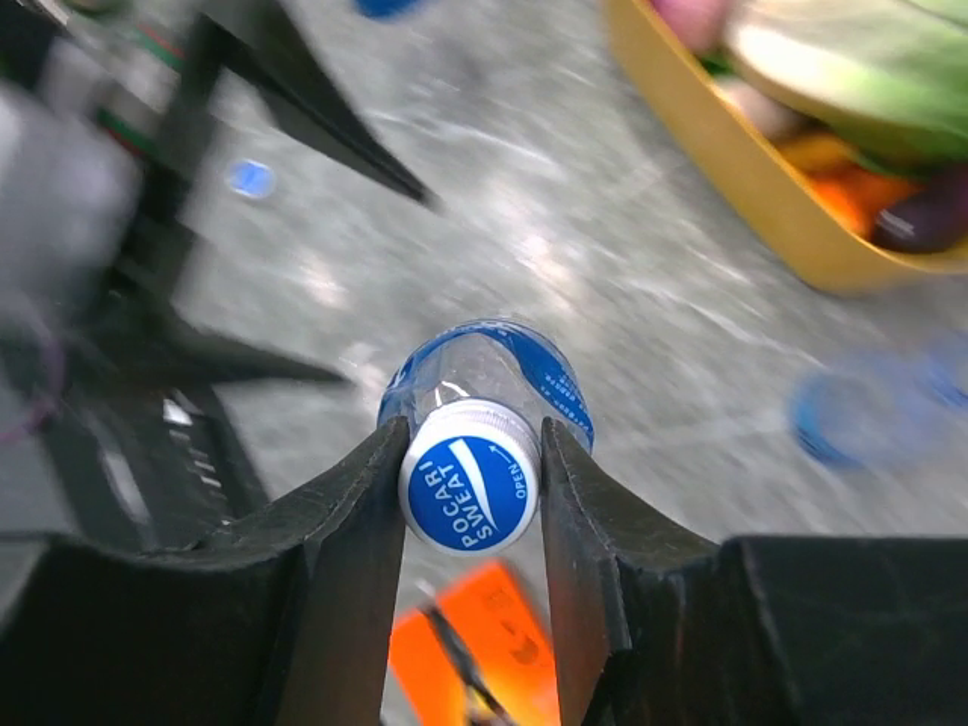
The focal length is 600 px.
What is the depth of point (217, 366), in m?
0.21
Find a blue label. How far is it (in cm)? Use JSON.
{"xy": [469, 487], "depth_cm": 12.5}
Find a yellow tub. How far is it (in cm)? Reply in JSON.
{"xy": [750, 174], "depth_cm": 34.7}
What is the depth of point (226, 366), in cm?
21.6
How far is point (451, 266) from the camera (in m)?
0.45
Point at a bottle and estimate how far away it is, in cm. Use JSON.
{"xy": [462, 422], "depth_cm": 12.4}
